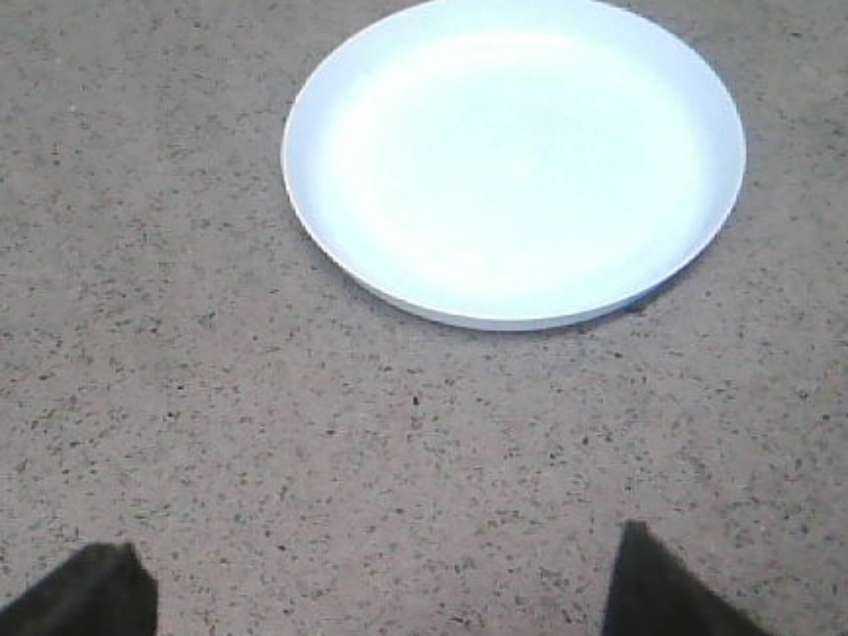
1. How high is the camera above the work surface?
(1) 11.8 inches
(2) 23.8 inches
1
